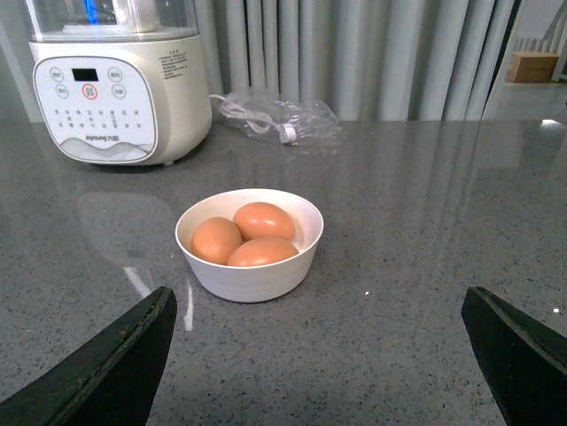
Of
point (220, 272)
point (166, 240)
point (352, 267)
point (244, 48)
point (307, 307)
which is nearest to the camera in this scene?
point (220, 272)

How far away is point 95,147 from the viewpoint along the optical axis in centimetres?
45.3

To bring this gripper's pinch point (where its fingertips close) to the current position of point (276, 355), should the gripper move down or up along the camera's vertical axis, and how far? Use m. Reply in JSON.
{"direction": "down", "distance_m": 0.067}

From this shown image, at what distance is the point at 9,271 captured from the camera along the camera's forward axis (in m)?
0.31

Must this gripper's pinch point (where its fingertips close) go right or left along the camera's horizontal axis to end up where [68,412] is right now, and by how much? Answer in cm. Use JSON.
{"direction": "left", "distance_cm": 4.5}

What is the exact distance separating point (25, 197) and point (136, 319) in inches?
17.84

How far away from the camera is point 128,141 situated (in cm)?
44.6

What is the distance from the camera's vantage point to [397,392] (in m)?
0.21

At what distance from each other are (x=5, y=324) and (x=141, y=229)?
0.14 metres

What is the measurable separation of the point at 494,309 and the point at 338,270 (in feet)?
0.72

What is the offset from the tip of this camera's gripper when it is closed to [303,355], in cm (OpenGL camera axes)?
(0.5, -6.7, -12.9)

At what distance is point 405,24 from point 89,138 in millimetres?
558

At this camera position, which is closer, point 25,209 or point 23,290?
point 23,290

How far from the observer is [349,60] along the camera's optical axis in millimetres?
664

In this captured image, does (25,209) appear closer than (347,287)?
No

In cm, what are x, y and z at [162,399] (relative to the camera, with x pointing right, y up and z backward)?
(-7.1, -10.7, -20.5)

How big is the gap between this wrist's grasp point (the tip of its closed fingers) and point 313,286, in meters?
0.19

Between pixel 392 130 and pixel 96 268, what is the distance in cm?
54.1

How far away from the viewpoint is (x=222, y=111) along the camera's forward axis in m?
0.67

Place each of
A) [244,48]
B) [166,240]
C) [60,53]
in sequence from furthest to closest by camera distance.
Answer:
[244,48] → [60,53] → [166,240]

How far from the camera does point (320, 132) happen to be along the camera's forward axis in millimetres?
573

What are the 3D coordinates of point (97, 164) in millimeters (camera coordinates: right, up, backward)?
(-273, 77, -512)

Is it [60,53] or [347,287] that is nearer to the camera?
[347,287]

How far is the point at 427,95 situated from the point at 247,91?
36.0cm

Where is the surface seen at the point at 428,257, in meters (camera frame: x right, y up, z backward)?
(0.130, -0.036, -0.317)

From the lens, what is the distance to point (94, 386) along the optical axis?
0.219 ft

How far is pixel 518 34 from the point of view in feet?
2.10
